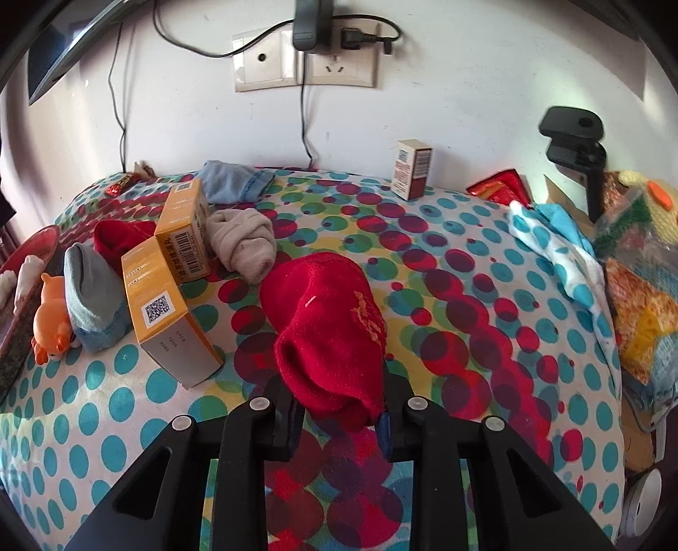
Q1. need distance the spot at pixel x=497, y=313 to the spot at pixel x=345, y=229
(Unit: mm) Digits only.
A1. 145

Q2. need distance the spot at pixel x=141, y=171 to the spot at pixel x=284, y=130
(Unit: mm) Digits only.
A2. 290

Q3. need distance the spot at pixel x=472, y=370 to the spot at pixel x=245, y=83
(Unit: mm) Digits only.
A3. 368

Q4. Along the viewing direction, how far away is the spot at pixel x=245, y=83, in mm? Digits only.
A4. 230

Q5. Depth-wise, which is further back, the spot at pixel x=497, y=313 or the spot at pixel x=284, y=130?
A5. spot at pixel x=284, y=130

Q6. what depth is the spot at pixel x=345, y=229 at
(Unit: mm) Digits only.
A6. 227

Q7. How much larger is the depth of the spot at pixel x=351, y=122 than that of the spot at pixel x=472, y=370, in mm? Digits only.
A7. 127

